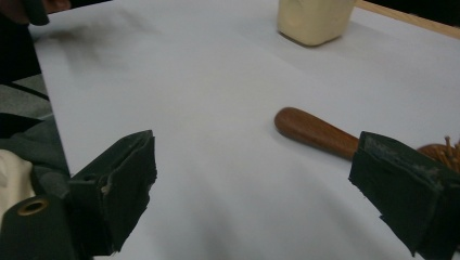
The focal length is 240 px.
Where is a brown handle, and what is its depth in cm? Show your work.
Location: (301, 127)
Opposite edges: (310, 144), (322, 120)
Apparent span = √((322 − 310)² + (144 − 120)²) = 27 px
Actual span ≈ 2.4 cm
Depth = focal length × actual span ÷ apparent span = 240 × 2.4 ÷ 27 = 21.3 cm
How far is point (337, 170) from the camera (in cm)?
19.4
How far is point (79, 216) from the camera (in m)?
0.06
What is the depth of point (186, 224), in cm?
16.7
